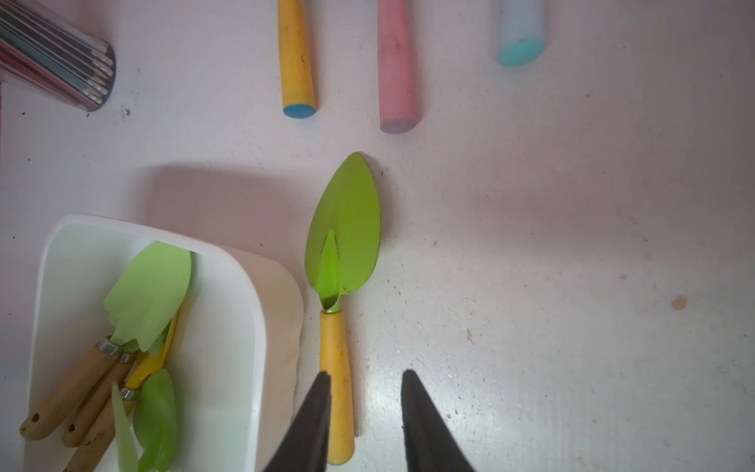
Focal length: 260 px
Determine the lateral and vertical displacement of the end effector required to align it with the pointed green shovel located at [344, 230] in the gripper's frame. Use meters. -> 0.016 m left, 0.008 m up
With depth held fixed, what translation aligns the gripper with the handle located at [51, 412]? Use meters. -> 0.276 m left, 0.145 m down
the lime shovel located at [145, 297] less than 0.5 m from the end effector fingertips
Answer yes or no. -> yes
What's the along-axis gap between the gripper tips and the handle located at [51, 412]? Use meters. -> 0.077 m
